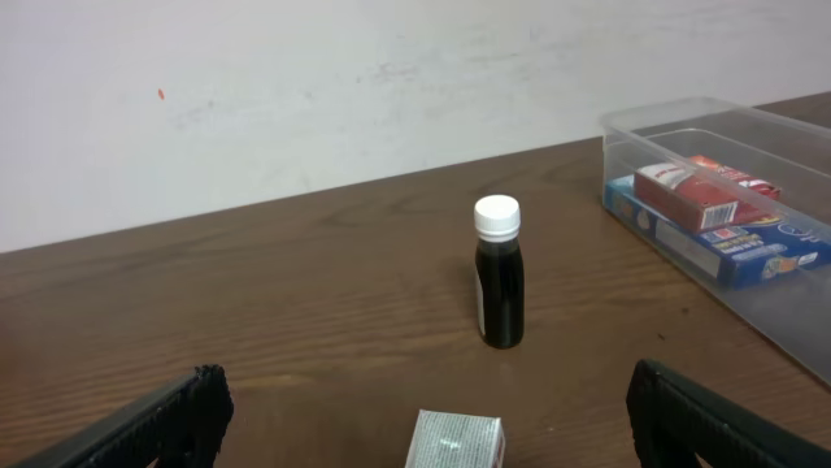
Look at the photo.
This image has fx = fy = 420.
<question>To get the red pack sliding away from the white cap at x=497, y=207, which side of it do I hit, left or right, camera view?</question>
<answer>left</answer>
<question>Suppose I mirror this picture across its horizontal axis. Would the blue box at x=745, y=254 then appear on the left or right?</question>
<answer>right</answer>
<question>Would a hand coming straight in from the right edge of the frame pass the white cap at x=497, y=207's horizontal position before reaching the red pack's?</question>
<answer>no</answer>
